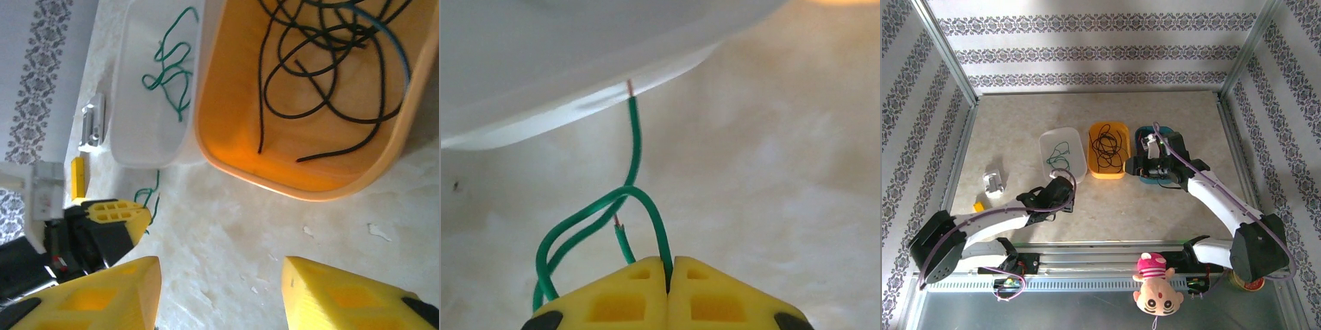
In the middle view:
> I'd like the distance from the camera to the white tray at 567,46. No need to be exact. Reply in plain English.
Looks like 14 cm.
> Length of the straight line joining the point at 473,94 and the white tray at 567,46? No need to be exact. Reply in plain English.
Straight line: 4 cm.
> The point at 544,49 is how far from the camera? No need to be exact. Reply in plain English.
About 14 cm.
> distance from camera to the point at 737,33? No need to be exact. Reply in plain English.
That's 14 cm.
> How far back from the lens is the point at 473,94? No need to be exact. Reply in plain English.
I'd estimate 13 cm.
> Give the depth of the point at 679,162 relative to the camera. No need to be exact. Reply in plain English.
Roughly 14 cm from the viewpoint.
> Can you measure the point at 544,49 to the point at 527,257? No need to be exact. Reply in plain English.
Estimated: 8 cm.
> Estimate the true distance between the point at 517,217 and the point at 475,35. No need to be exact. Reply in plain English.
Best guess: 7 cm.
